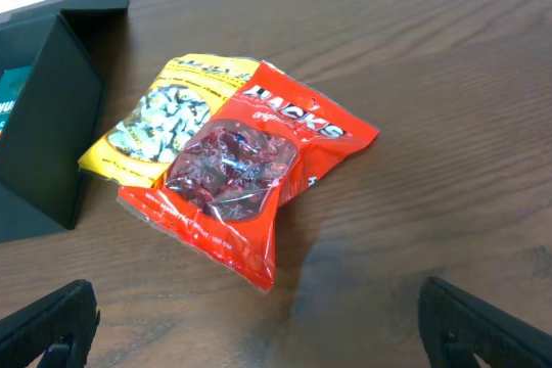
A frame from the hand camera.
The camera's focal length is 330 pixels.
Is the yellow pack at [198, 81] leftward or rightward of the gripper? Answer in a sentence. For alignment with the yellow pack, the direction of travel is left.
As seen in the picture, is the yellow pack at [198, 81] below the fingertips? No.
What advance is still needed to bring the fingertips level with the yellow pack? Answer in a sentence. The fingertips would draw even with the yellow pack after a forward move of 22.4 cm.
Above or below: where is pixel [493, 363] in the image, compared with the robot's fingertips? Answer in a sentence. Pixel [493, 363] appears below the robot's fingertips in the image.
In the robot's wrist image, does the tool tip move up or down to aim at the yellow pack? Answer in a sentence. In my own camera frame, to point at the yellow pack I have to go up.
